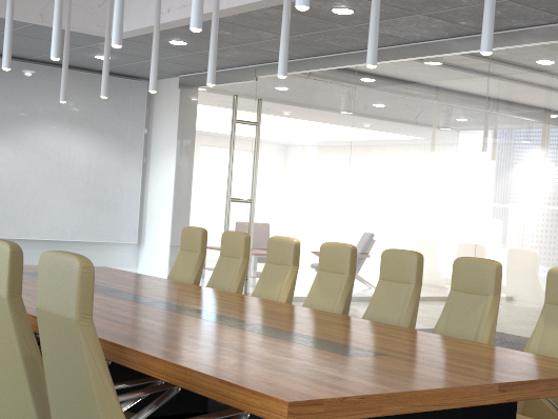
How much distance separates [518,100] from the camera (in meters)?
8.69

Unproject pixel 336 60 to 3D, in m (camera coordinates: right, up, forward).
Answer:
(0.67, 1.73, 10.89)

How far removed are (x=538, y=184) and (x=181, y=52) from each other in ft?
16.8

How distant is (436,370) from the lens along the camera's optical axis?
467 cm

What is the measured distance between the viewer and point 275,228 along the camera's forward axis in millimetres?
11731

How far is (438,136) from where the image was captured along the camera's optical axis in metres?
9.51

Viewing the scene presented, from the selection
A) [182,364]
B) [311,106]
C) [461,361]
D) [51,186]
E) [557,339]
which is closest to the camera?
[182,364]

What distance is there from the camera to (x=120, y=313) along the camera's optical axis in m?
6.20

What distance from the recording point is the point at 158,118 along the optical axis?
1442cm

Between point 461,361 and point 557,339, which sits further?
point 557,339

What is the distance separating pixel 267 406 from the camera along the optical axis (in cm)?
378

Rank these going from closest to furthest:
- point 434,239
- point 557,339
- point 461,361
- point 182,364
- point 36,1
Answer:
point 182,364
point 461,361
point 557,339
point 434,239
point 36,1

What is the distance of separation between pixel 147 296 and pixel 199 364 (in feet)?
10.1

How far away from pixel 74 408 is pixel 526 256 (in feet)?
18.0

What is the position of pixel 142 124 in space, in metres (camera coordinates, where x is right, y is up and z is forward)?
(-2.07, 1.29, 14.43)

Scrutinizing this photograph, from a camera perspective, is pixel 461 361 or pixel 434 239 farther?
pixel 434 239

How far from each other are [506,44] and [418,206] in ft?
6.25

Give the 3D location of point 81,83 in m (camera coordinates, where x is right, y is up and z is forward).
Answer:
(-2.86, 1.82, 13.83)

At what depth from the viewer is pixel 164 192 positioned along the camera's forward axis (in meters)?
14.1

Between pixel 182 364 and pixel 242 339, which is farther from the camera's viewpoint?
pixel 242 339

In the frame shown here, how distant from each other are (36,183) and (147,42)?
11.1ft

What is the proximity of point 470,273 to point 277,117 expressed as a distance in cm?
558

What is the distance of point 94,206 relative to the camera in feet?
46.0
